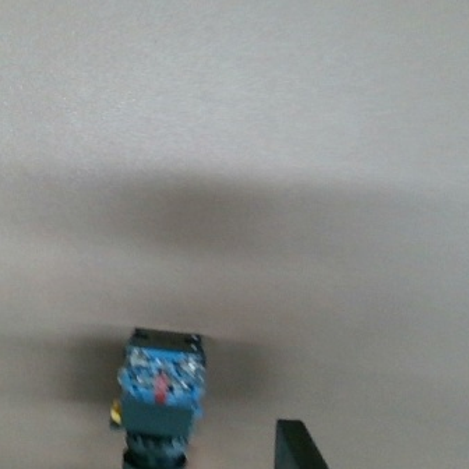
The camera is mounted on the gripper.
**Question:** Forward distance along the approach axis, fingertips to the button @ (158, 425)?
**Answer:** 57 millimeters along the approach axis.

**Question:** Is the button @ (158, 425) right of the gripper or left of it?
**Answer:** Pretty sure it's right.

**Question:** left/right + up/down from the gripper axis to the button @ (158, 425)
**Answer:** Move 11 millimeters right and 25 millimeters down.

